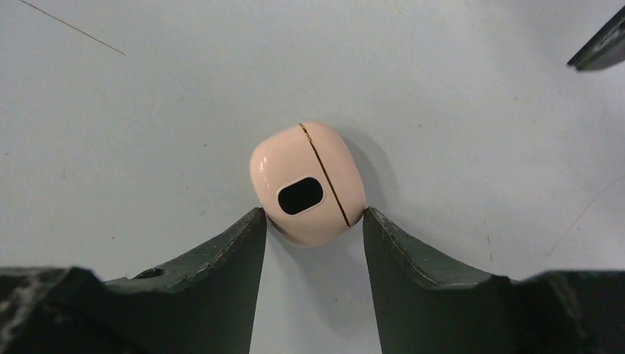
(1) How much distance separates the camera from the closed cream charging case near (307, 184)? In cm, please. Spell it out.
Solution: Thirteen centimetres
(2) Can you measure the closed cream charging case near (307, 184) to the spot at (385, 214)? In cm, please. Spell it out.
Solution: Six centimetres
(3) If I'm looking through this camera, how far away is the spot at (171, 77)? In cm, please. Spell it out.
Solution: Fourteen centimetres
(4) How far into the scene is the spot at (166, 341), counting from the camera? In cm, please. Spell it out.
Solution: Six centimetres
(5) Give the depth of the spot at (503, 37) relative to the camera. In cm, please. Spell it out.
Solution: Sixteen centimetres
